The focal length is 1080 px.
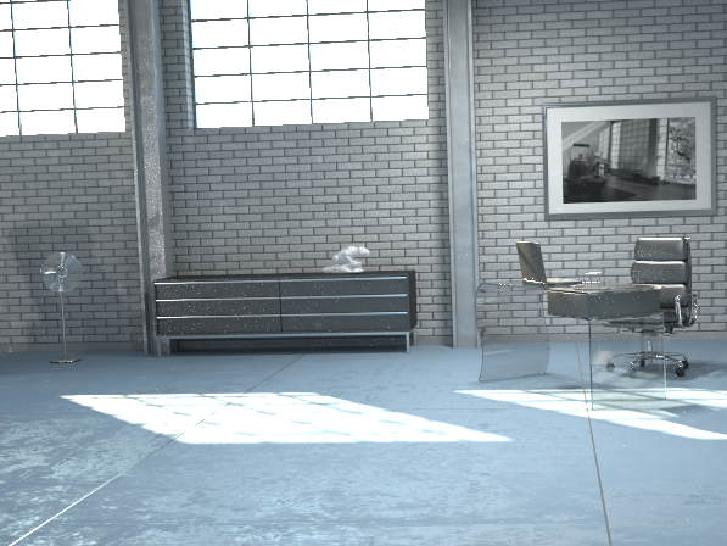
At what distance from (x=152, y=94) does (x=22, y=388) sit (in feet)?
9.57

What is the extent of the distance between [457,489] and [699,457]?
128 cm

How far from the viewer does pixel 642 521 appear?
4.24 meters

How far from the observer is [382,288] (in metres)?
9.25

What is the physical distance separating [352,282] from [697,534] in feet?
18.1

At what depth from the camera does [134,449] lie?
5.99 metres

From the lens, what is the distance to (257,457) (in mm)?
5647

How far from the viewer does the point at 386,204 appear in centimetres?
971

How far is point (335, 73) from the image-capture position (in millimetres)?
9911

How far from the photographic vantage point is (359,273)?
9445mm

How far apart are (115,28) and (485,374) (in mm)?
5050

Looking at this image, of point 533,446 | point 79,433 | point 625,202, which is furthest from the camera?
point 625,202

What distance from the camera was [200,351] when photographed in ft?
32.5

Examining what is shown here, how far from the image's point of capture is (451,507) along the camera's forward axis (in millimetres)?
4561

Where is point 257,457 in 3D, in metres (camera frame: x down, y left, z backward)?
(0.96, 0.55, -5.65)

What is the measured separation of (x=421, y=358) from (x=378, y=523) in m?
4.53

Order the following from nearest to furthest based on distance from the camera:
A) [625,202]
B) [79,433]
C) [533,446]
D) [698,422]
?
[533,446] → [698,422] → [79,433] → [625,202]

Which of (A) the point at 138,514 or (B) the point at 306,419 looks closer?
(A) the point at 138,514

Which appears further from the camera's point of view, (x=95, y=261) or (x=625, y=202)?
(x=95, y=261)

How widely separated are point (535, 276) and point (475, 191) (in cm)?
226

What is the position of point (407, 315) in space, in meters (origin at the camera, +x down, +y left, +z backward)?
(0.36, -0.38, -9.23)

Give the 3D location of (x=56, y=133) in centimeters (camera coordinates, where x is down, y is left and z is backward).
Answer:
(-130, 286, -1036)

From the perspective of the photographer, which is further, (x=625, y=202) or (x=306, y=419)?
(x=625, y=202)
